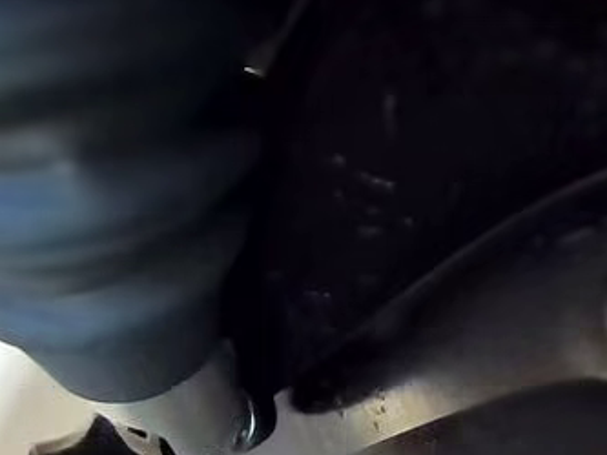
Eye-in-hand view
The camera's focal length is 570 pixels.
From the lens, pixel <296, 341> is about 4.0 in away.
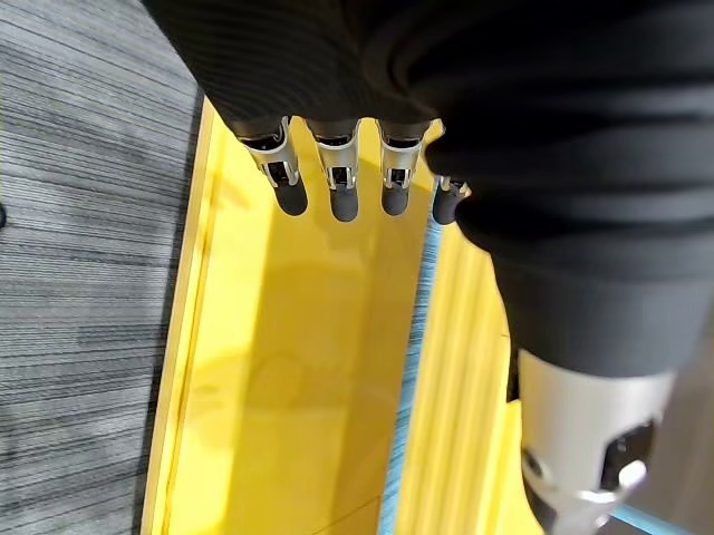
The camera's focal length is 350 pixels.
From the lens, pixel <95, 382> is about 23.4 in away.
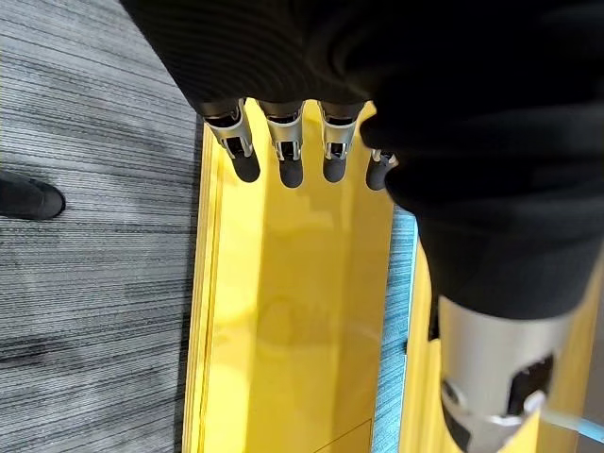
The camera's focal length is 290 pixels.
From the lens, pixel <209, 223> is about 17.3 in away.
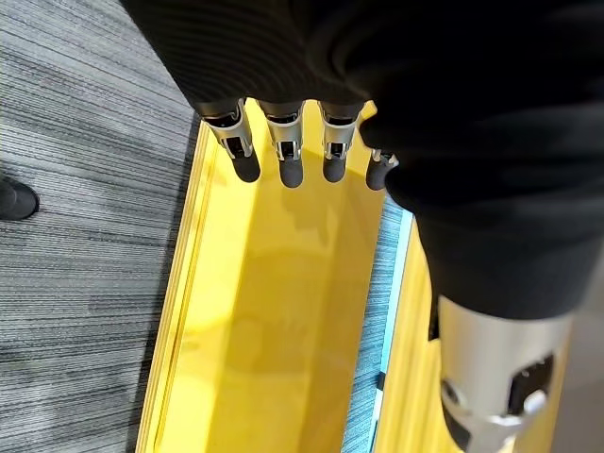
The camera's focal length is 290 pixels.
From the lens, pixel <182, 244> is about 17.2 in away.
